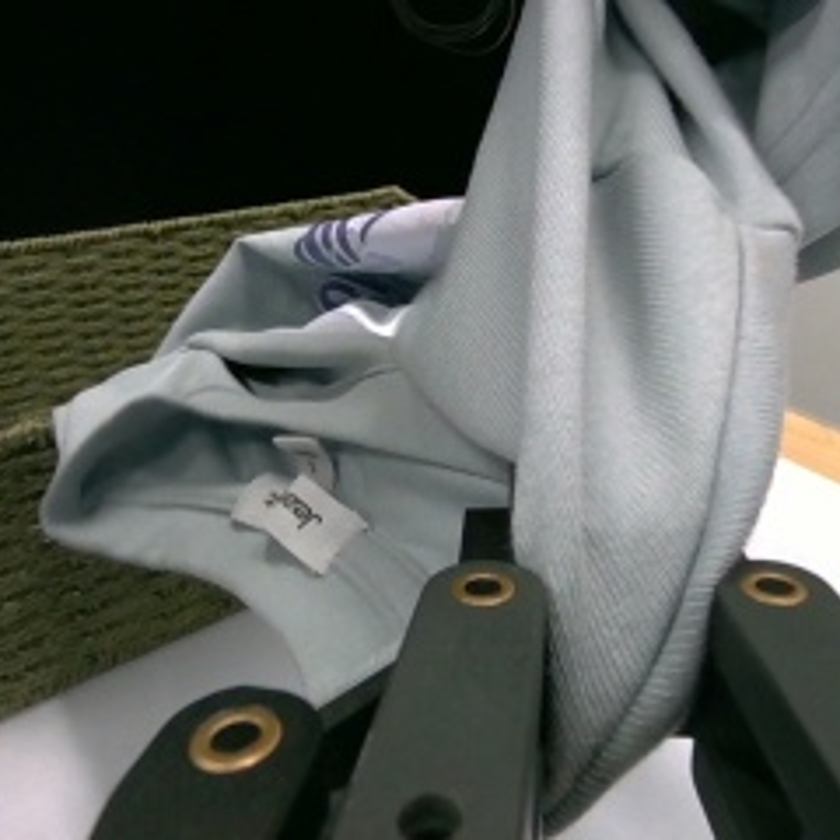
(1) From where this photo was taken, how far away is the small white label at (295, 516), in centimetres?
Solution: Roughly 16.0 centimetres from the viewpoint.
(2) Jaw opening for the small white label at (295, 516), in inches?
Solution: 0.6 inches or so.
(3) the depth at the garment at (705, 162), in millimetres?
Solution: Looks like 105 millimetres.
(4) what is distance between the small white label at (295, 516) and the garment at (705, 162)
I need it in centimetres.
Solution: I'd say 10.7 centimetres.
